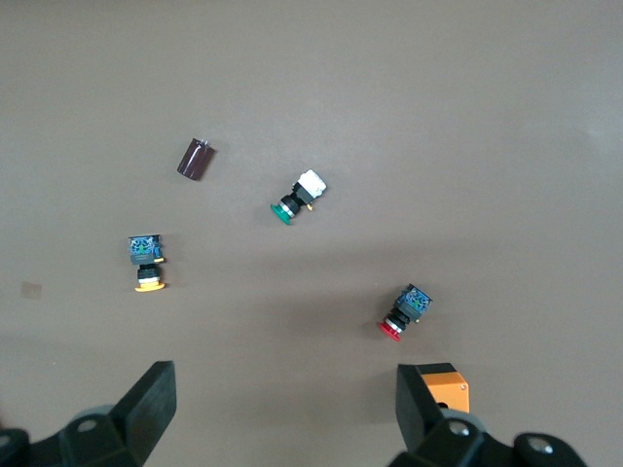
Q1. Which way, and how far, should the hand shift sideways to be centered on the orange-yellow-capped button at (148, 262), in centimetres?
A1. 21.6 cm left

Q2. how far till the fingertips are even with the orange-yellow-capped button at (148, 262)
(in centimetres)
A2. 36.0 cm

